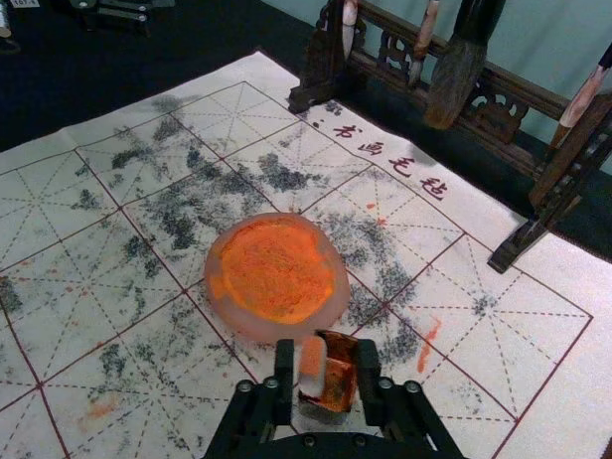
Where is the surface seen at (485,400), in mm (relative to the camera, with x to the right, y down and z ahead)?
(105, 100, 226)

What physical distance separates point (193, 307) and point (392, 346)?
13.4 centimetres

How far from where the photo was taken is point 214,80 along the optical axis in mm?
444

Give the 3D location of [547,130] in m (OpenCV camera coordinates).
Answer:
(0.235, -0.096, 0.376)

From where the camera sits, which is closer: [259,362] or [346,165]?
[259,362]

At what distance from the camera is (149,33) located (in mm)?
313

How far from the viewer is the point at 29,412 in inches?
8.66

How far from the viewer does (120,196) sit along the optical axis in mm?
325

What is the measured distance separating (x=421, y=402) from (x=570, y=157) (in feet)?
0.67

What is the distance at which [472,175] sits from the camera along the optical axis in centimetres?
34.8

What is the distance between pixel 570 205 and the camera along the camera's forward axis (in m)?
0.30

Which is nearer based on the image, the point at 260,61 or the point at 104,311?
the point at 104,311

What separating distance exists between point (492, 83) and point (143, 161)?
0.963 feet

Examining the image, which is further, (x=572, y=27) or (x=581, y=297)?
(x=572, y=27)

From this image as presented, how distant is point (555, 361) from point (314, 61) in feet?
1.05

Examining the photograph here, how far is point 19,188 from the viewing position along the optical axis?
327 millimetres

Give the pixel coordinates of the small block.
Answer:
(338, 376)

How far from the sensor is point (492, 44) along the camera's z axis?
38.2 cm
